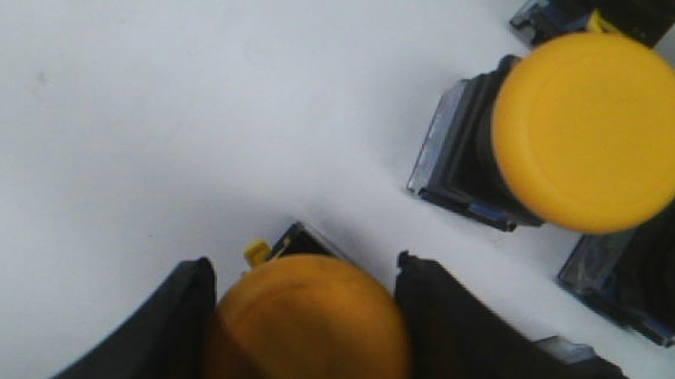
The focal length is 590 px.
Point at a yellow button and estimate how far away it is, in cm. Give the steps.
Pixel: (588, 120)
Edges: (588, 32), (588, 232)
Apparent span = 232 - 32 = 200 px
Real span ≈ 3.8 cm
Distance = focal length * real span / apparent span = 590 * 3.8 / 200 = 11.2 cm
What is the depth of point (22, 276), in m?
0.177
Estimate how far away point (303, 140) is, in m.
0.185
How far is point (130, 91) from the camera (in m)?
0.182
